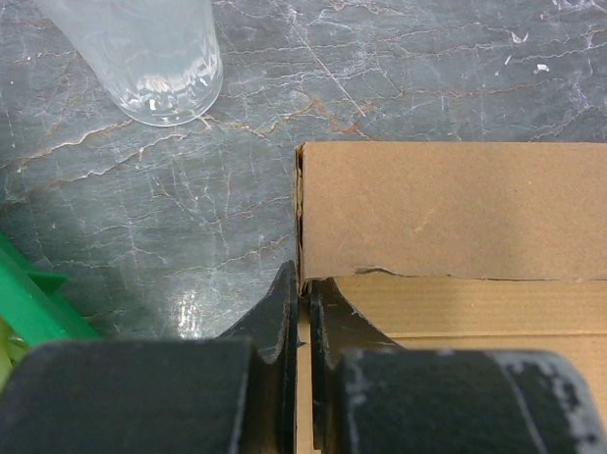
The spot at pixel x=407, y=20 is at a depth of 23.9 centimeters.
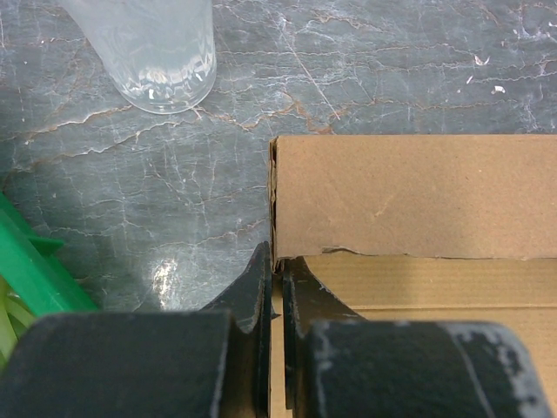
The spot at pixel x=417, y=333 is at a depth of 3.3 centimeters.
